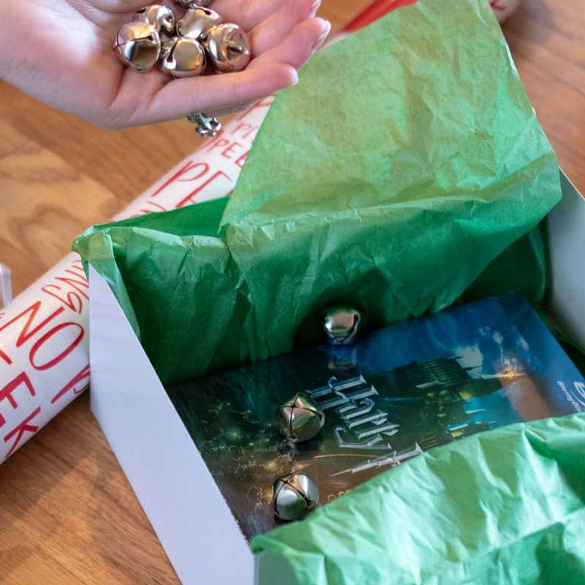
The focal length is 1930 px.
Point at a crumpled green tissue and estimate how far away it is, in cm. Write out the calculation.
Location: (352, 200)
Edges: (135, 325), (525, 92)
Span in pixels = sqrt((525 - 135)^2 + (325 - 92)^2) = 454 px
Physical span ≈ 21.3 cm
Depth = focal length * physical span / span in pixels = 1930 * 21.3 / 454 = 90.5 cm
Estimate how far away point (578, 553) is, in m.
0.800
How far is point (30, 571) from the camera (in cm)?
89.3
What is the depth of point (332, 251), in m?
0.895
